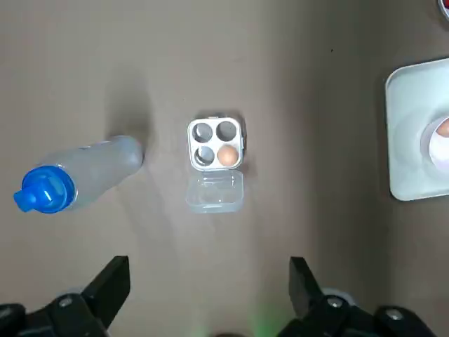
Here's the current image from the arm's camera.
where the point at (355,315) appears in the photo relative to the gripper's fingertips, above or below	Below.
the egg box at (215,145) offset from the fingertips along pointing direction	0.393 metres.
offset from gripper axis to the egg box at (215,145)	0.018 metres to the left, 0.054 metres up.
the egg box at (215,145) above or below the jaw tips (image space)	Above.
